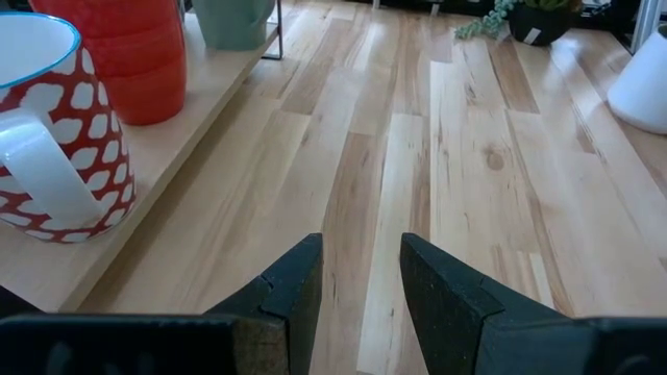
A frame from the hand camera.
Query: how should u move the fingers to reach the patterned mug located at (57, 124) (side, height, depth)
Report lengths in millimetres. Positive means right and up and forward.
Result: -133, 32, 52
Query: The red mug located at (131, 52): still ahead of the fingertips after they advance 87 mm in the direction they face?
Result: yes
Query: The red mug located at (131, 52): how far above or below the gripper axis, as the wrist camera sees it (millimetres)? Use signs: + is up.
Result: 66
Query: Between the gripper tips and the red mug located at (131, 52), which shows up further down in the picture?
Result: the gripper tips
